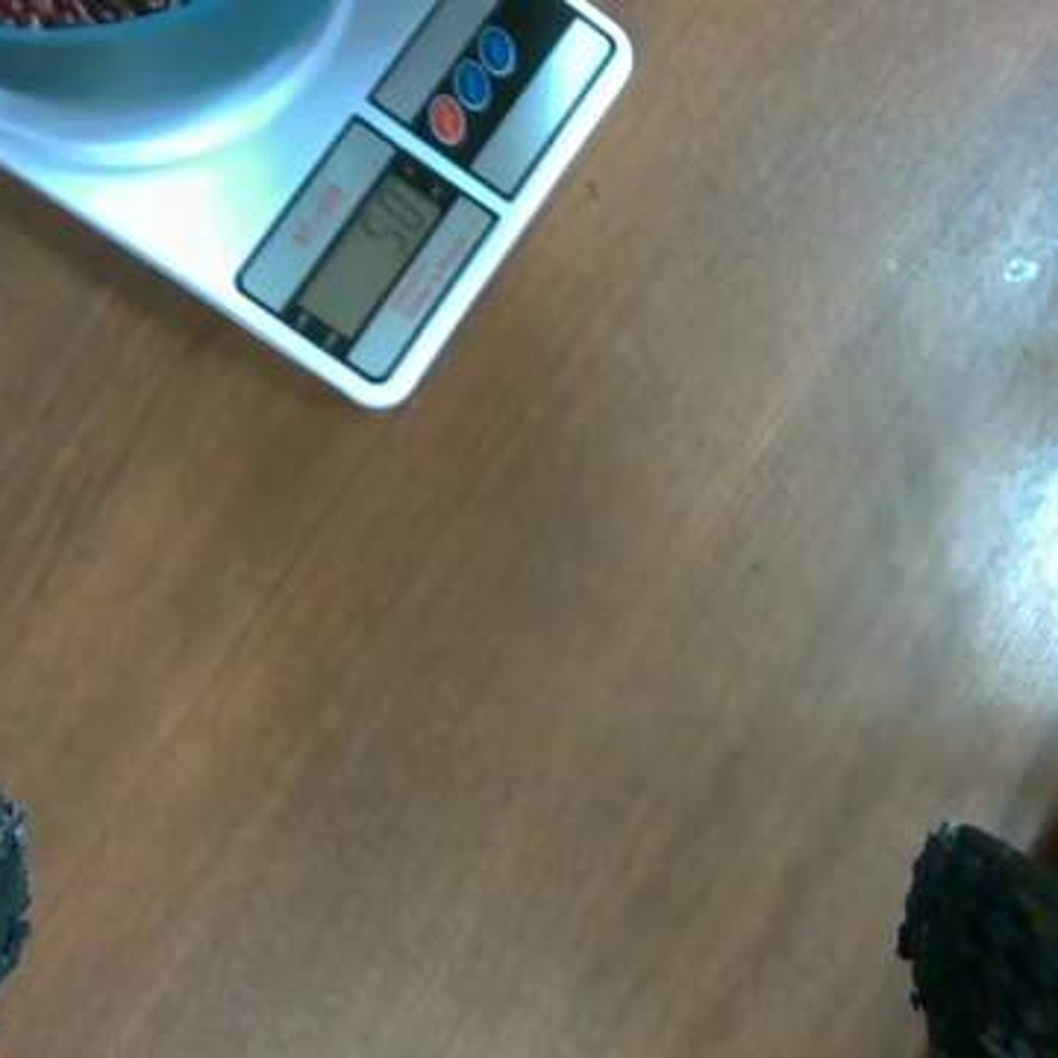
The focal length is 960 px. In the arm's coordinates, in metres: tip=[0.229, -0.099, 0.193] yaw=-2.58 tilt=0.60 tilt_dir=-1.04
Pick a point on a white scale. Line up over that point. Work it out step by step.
White scale: at (327, 195)
Where the gripper would land: (463, 730)
Error right in the image: about -0.045 m
Error up in the image: about 0.165 m
Image right, in the arm's axes = (cos(yaw), sin(yaw)) = (cos(-2.58), sin(-2.58)) = (-0.846, -0.533)
Image up, in the arm's axes = (-sin(yaw), cos(yaw)) = (0.533, -0.846)
Move = error right * image right + error up * image up = -0.045 * (-0.846, -0.533) + 0.165 * (0.533, -0.846) = (0.126, -0.116) m
New position = tip + move = (0.229, -0.099) + (0.126, -0.116) = (0.355, -0.215) m
Distance to move = sqrt(0.126^2 + (-0.116)^2) = 0.171 m
Lined up before the move (within 0.02 m)? 0.171 >= 0.02, so no
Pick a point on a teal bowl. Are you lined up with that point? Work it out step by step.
Teal bowl: at (151, 60)
Where the gripper would land: (463, 730)
Error right in the image: about -0.080 m
Error up in the image: about 0.169 m
Image right, in the arm's axes = (cos(yaw), sin(yaw)) = (cos(-2.58), sin(-2.58)) = (-0.846, -0.533)
Image up, in the arm's axes = (-sin(yaw), cos(yaw)) = (0.533, -0.846)
Move = error right * image right + error up * image up = -0.080 * (-0.846, -0.533) + 0.169 * (0.533, -0.846) = (0.158, -0.100) m
New position = tip + move = (0.229, -0.099) + (0.158, -0.100) = (0.387, -0.199) m
Distance to move = sqrt(0.158^2 + (-0.100)^2) = 0.187 m
Lined up (within 0.02 m)? 0.187 >= 0.02, so no
